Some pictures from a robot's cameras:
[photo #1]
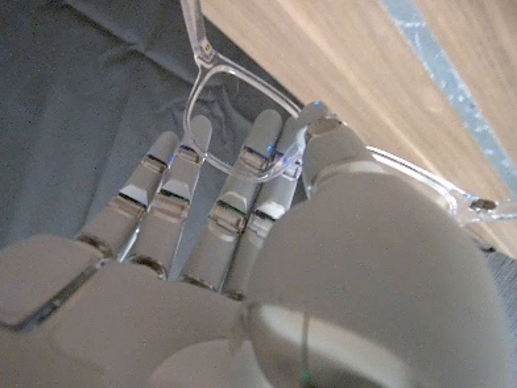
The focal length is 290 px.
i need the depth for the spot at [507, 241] Roughly 0.561 metres.
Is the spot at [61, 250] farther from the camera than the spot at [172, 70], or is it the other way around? The spot at [172, 70].
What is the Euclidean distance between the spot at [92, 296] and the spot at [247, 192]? Roughly 0.084 metres.
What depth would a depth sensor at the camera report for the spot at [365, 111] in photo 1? Roughly 0.356 metres.
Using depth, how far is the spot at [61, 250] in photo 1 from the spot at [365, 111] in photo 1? Roughly 0.347 metres.
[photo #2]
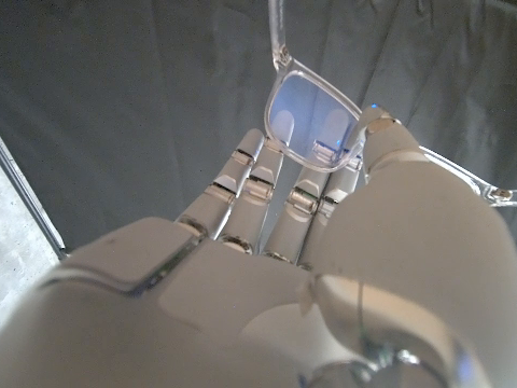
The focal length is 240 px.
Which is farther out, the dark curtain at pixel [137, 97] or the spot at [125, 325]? The dark curtain at pixel [137, 97].
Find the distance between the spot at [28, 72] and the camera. Roughly 0.526 metres.
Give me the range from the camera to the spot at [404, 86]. Roughly 0.426 metres.
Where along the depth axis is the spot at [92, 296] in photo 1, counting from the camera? Roughly 0.060 metres.
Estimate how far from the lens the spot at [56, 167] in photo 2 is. Roughly 0.652 metres.
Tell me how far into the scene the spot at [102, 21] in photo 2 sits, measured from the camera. Roughly 0.454 metres.
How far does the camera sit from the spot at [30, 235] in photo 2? Roughly 0.848 metres.
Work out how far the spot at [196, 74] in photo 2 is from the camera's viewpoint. Roughly 0.476 metres.
